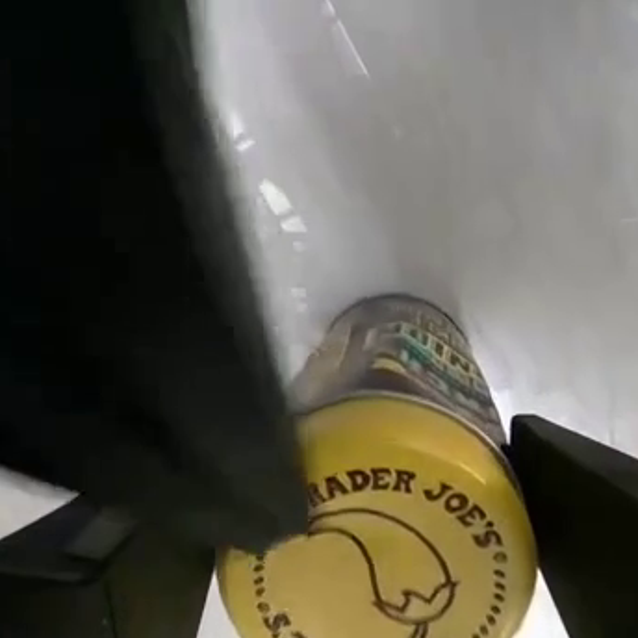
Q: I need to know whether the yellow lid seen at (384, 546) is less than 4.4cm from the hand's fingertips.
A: yep
